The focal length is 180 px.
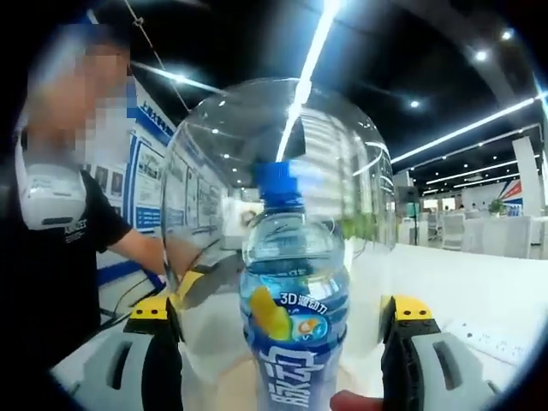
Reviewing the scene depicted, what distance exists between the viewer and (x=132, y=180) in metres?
1.484

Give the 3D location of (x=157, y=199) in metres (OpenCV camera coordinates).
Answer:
(-1.716, -0.157, 2.085)

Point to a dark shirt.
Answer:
(60, 256)

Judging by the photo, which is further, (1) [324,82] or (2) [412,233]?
(2) [412,233]

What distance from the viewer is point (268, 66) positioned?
1.805m

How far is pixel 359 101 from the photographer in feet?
7.791

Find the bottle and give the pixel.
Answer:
[295,299]

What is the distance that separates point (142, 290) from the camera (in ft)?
4.745

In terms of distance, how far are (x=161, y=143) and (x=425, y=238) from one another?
5.416 m

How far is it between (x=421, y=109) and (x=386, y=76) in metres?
1.020

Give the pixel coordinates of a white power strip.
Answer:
(489, 336)

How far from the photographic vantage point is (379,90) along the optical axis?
201.7cm

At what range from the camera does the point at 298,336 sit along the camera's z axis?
0.238 feet

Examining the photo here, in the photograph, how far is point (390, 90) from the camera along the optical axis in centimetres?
193.9

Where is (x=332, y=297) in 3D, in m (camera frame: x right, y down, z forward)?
(0.025, 0.042, 0.078)

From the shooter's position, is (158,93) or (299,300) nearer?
(299,300)

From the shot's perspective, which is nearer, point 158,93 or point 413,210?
point 158,93

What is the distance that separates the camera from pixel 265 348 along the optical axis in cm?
7.7

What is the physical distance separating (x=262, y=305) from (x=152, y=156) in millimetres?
2607

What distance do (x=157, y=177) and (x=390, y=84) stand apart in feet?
11.862
